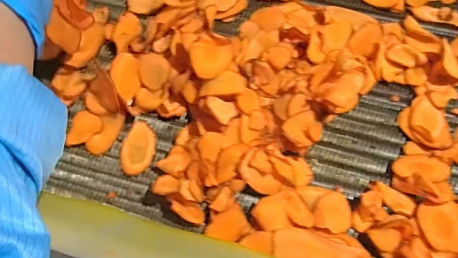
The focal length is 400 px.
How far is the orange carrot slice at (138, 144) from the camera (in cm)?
43.6
